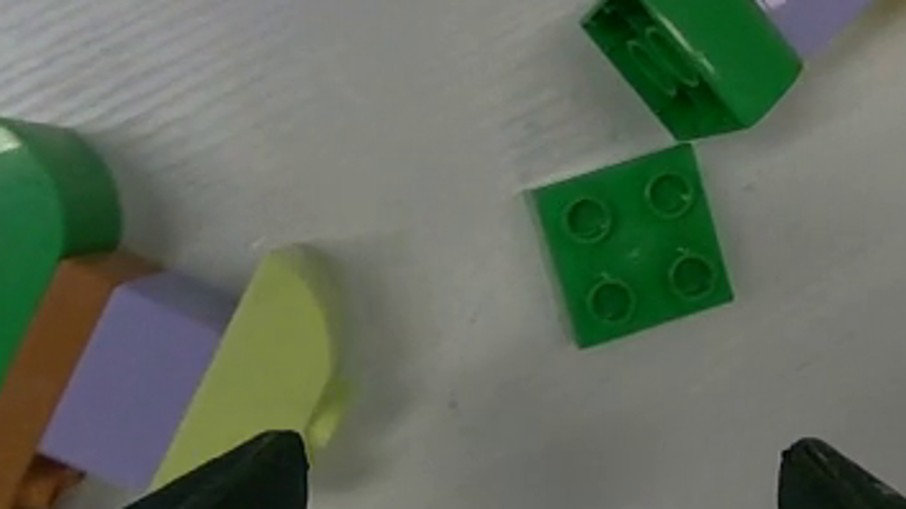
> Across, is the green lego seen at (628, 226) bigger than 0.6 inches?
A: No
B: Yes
B
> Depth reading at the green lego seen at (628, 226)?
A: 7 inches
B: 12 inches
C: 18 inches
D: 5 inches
A
